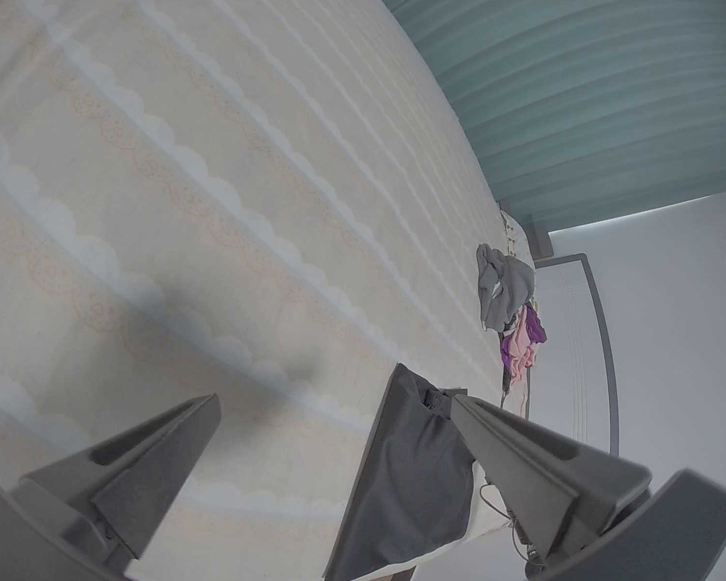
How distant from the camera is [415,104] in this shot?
48.8 cm

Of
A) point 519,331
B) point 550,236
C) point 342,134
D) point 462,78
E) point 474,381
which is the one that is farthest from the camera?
point 550,236

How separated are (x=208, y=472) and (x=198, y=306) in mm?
92

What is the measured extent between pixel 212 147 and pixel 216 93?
50 mm

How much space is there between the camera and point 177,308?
0.109 metres

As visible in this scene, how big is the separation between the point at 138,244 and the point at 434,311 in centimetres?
33.2

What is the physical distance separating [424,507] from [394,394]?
0.522ft

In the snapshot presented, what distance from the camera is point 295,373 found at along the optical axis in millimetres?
161

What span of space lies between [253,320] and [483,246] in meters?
0.630

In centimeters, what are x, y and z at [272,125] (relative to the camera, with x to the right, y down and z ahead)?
(-7.0, -13.3, 17.2)

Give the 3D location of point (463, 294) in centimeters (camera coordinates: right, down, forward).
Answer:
(18.8, 0.7, 46.2)

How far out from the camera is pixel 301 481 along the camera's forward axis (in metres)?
0.148

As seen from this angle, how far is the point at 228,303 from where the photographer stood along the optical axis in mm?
132

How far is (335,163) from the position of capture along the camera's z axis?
22.6cm

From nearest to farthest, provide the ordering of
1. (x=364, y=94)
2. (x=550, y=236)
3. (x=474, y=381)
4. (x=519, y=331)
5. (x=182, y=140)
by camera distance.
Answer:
(x=182, y=140)
(x=364, y=94)
(x=474, y=381)
(x=519, y=331)
(x=550, y=236)

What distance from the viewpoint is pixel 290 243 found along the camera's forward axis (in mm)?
173

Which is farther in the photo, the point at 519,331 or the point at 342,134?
the point at 519,331

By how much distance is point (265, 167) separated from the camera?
6.41 inches

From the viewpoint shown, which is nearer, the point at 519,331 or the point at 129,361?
the point at 129,361

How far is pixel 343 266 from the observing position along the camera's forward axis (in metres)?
0.213

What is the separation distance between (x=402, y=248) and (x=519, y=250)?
3.756ft

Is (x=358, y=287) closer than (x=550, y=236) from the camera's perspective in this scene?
Yes

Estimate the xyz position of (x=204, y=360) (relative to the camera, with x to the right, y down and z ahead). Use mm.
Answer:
(-83, 38, 117)
